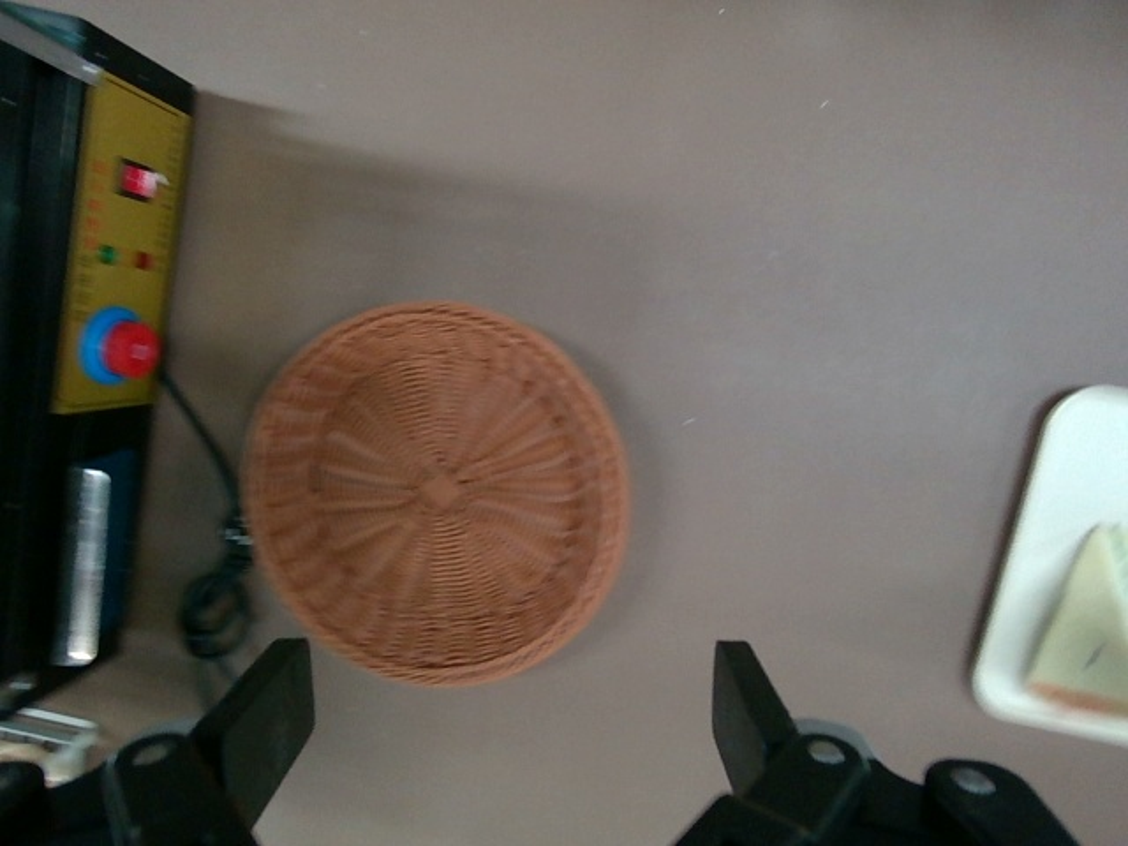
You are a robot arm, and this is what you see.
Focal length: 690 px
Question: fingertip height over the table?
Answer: 39.0 centimeters

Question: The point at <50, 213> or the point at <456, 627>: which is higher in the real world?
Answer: the point at <50, 213>

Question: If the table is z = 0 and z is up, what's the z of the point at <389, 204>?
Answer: 0.0 centimeters

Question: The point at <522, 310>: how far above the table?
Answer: 0.0 centimeters

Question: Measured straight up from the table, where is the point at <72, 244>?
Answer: 12.3 centimeters

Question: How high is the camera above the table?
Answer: 54.4 centimeters

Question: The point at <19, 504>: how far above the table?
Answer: 13.5 centimeters

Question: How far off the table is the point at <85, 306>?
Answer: 10.5 centimeters

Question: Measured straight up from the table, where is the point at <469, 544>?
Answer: 1.6 centimeters

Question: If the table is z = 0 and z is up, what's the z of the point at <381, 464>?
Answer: 1.5 centimeters

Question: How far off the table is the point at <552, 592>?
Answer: 2.9 centimeters

